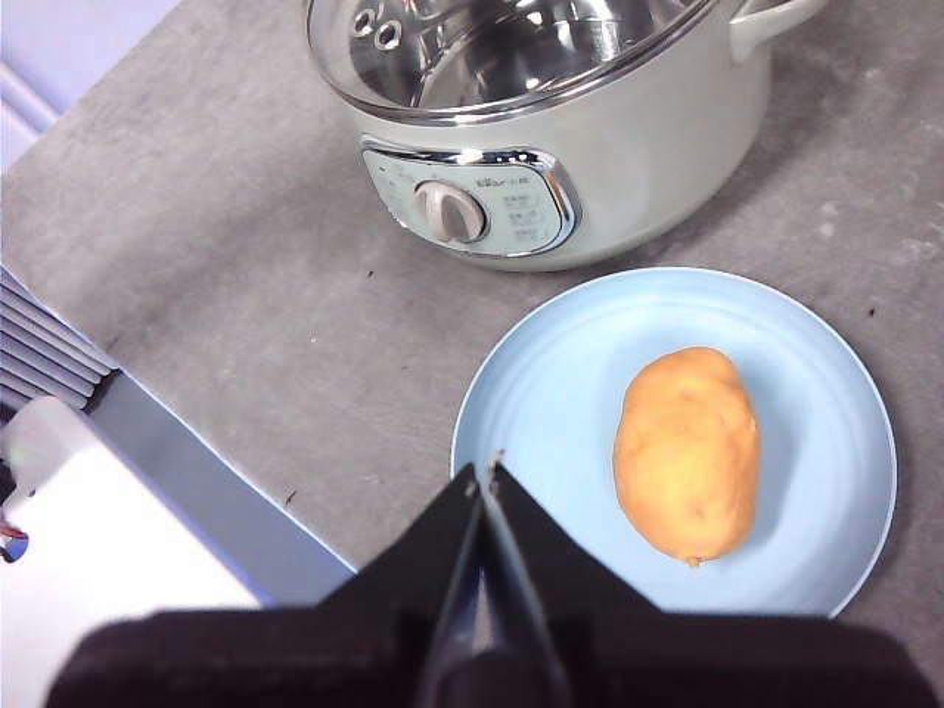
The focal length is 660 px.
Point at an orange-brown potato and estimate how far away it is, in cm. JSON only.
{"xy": [686, 450], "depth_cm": 27.1}
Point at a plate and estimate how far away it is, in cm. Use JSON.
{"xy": [542, 401], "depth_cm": 36.3}
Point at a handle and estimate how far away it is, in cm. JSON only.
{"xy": [758, 22], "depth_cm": 29.4}
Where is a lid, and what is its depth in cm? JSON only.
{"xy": [466, 81], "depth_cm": 45.1}
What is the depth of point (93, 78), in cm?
129.9
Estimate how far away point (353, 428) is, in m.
0.402
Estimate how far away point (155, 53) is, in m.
0.706
